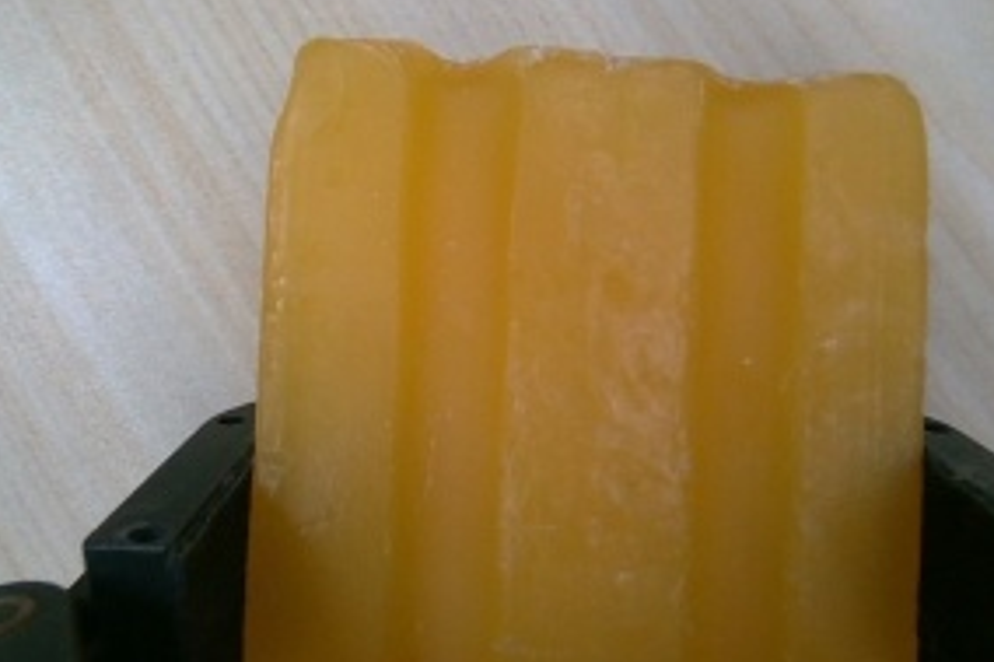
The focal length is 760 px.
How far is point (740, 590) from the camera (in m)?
0.074
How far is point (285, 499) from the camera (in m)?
0.074
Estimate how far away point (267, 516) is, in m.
0.075
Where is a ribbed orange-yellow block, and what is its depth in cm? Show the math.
Position in the image: (582, 597)
Endpoints: (262, 422), (920, 439)
Size in pixels = √((920 − 262)² + (439 − 422)²) = 658 px
Real size ≈ 6.5 cm
Depth = focal length × real size / size in pixels = 760 × 6.5 / 658 = 7.5 cm
